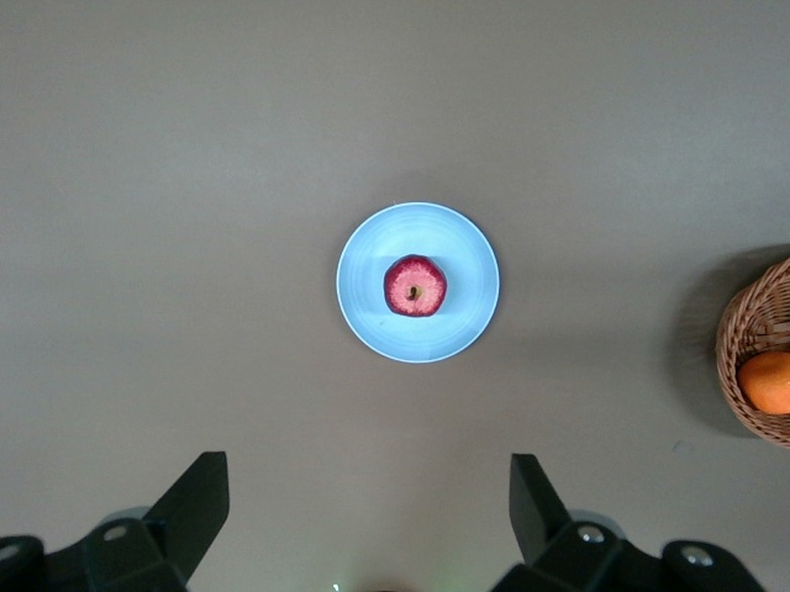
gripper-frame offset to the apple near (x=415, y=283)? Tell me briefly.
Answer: Looks like 0.028 m right, 0.050 m up and 0.368 m forward.
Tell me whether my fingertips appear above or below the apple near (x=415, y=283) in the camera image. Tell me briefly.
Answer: In the camera image, the fingertips are below the apple near (x=415, y=283).
